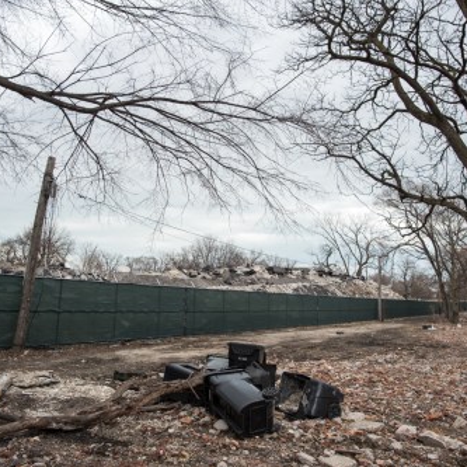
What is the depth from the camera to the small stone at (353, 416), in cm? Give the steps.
Opposite edges: (341, 416), (365, 416)
True span parallel to the image plane ≈ 24.5 cm
Apparent span = 365 - 341 = 24 px
Focal length ≈ 460 px
Distance = focal length * true span / apparent span = 460 * 24.5 / 24 = 469.6 cm
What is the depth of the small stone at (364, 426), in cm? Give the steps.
Opposite edges: (350, 423), (382, 428)
True span parallel to the image plane ≈ 31.5 cm
Apparent span = sqrt((382 - 350)^2 + (428 - 423)^2) = 32 px
Distance = focal length * true span / apparent span = 460 * 31.5 / 32 = 452.8 cm
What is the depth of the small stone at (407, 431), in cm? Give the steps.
Opposite edges: (396, 429), (417, 433)
True span parallel to the image plane ≈ 20.1 cm
Apparent span = sqrt((417 - 396)^2 + (433 - 429)^2) = 21 px
Distance = focal length * true span / apparent span = 460 * 20.1 / 21 = 440.3 cm
